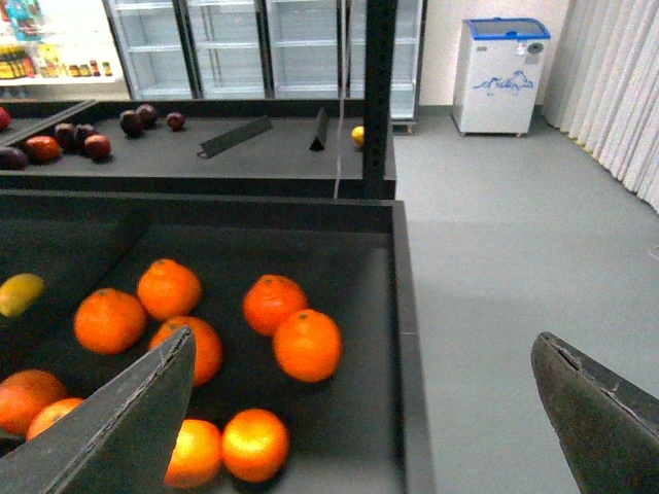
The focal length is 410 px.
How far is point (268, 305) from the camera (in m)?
0.596
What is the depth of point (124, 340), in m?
0.591
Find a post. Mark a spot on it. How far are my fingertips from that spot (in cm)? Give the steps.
Where the fingertips would meet: pixel (362, 344), depth ≈ 10.0 cm
Post: pixel (379, 92), depth ≈ 79.4 cm
Forward = object depth - fingertip depth = 79.4 - 10.0 = 69.4 cm
Right of the fingertips ≈ 8.8 cm
Down from the fingertips ≈ -33.3 cm
Straight-line distance = √(forward² + right² + down²) = √(69.4² + 8.8² + (-33.3)²) = 77.5 cm
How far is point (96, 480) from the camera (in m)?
0.064
